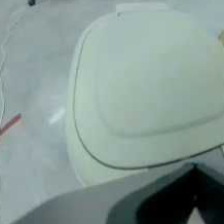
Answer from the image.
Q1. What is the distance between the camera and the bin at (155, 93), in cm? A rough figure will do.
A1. 15 cm.

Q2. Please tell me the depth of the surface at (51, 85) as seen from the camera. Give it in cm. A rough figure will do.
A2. 76 cm.

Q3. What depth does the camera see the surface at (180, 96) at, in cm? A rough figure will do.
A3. 14 cm.

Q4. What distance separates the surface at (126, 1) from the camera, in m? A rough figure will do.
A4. 1.04 m.

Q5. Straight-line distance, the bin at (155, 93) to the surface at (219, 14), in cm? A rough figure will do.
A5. 120 cm.

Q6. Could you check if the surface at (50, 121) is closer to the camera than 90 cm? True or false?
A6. True.

